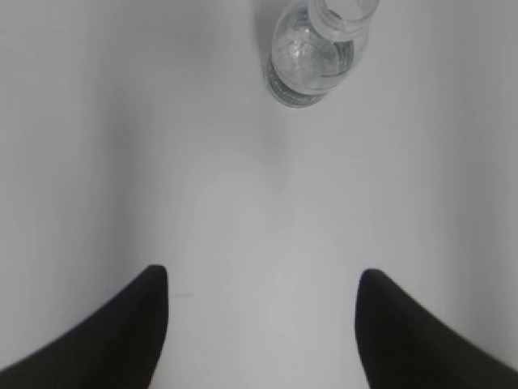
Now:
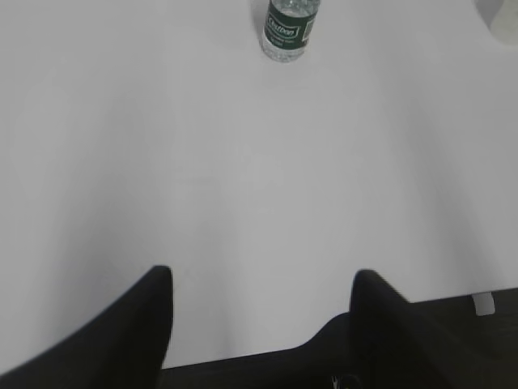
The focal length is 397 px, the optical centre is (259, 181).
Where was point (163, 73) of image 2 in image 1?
[128, 133]
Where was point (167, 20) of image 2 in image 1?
[128, 40]
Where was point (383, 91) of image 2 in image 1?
[425, 149]
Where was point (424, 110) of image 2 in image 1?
[477, 179]
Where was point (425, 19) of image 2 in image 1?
[512, 15]
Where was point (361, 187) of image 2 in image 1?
hidden
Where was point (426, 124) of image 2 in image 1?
[475, 201]
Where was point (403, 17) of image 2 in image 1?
[479, 12]
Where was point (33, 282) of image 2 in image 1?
out of view
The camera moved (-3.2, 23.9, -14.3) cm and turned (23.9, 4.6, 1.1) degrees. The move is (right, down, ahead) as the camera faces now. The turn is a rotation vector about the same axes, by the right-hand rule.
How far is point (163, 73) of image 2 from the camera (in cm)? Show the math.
Match in image 1: (128, 133)
Lens distortion: small
With the camera's turn undone = (128, 133) rotated by (-23.9, -4.6, -1.1) degrees = (86, 307)
Disparity in y = 307 − 73 = 234 px
Pixels from centre = 307 − 181 = 126 px
Depth = (focal length × move down − pixels from centre × move ahead) / disparity = (397 × 23.9 − 126 × (-14.3)) / 234 = (9488.3 − (-1801.8)) / 234 = 11290.1 / 234 = 48.2 cm
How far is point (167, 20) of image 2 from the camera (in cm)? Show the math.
Match in image 1: (128, 40)
Lens distortion: small
With the camera's turn undone = (128, 40) rotated by (-23.9, -4.6, -1.1) degrees = (99, 212)
Disparity in y = 212 − 20 = 192 px
Pixels from centre = 212 − 181 = 31 px
Depth = (focal length × move down − pixels from centre × move ahead) / disparity = (397 × 23.9 − 31 × (-14.3)) / 192 = (9488.3 − (-443.3)) / 192 = 9931.6 / 192 = 51.7 cm
